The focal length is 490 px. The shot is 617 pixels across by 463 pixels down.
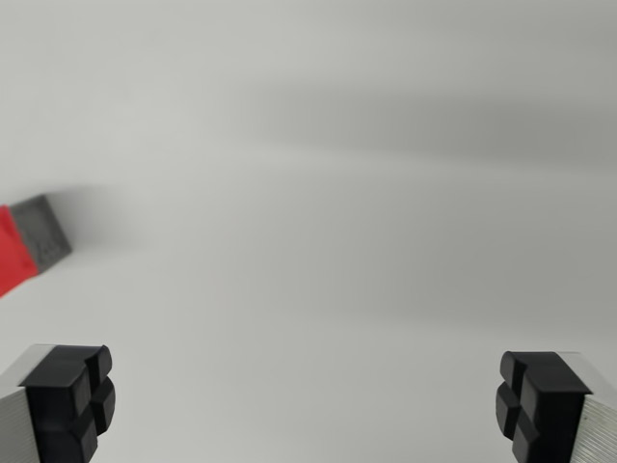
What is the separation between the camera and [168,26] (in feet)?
1.21

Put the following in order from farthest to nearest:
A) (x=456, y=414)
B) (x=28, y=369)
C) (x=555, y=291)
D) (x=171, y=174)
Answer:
(x=456, y=414) > (x=555, y=291) > (x=171, y=174) > (x=28, y=369)

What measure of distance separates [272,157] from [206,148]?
53 millimetres

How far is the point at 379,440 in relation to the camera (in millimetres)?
465

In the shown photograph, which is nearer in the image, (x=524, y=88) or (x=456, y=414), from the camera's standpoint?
(x=524, y=88)

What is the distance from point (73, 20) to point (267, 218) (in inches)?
8.10

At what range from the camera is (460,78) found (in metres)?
0.38

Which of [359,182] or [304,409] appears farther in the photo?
[304,409]

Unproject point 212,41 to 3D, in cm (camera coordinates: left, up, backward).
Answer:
(7.8, 14.4, -37.1)

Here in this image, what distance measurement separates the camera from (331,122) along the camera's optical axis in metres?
0.39

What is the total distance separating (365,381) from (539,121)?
0.27m

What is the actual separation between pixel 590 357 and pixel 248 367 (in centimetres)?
31.0

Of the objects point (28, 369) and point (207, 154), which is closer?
point (28, 369)

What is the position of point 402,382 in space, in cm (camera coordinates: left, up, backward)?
(-7.9, -13.7, -45.0)

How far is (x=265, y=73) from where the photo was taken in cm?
37.7

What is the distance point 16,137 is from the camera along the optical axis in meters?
0.39

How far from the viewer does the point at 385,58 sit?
1.234 feet

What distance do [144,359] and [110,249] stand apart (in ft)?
0.34

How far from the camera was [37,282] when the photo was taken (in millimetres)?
416

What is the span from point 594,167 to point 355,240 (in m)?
0.20

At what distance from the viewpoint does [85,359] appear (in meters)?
0.10

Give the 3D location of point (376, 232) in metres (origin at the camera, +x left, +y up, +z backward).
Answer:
(-0.051, 0.000, -0.412)

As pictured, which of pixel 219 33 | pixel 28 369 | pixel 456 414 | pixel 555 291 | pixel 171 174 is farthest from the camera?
pixel 456 414
